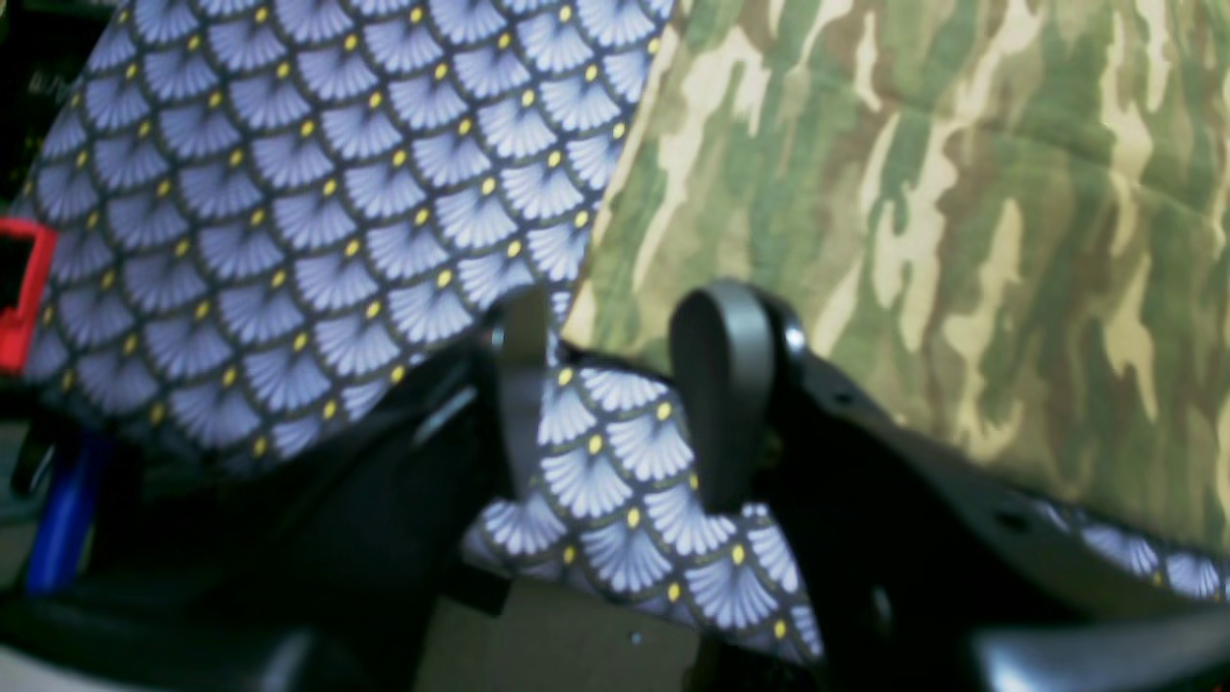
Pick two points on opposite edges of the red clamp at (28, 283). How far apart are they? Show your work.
Actual span ≈ 5.1 cm
Edge pixels: (28, 221), (28, 350)
Span in pixels = 350 - 221 = 129 px
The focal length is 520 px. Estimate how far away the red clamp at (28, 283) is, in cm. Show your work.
Distance from the camera = focal length · actual span / span in pixels = 520 · 5.1 / 129 = 20.6 cm
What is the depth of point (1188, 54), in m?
0.211
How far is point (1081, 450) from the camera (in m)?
0.189
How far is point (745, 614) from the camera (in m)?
0.178
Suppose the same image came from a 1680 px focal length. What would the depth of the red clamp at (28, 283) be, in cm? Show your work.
Distance from the camera = focal length · actual span / span in pixels = 1680 · 5.1 / 129 = 66.4 cm
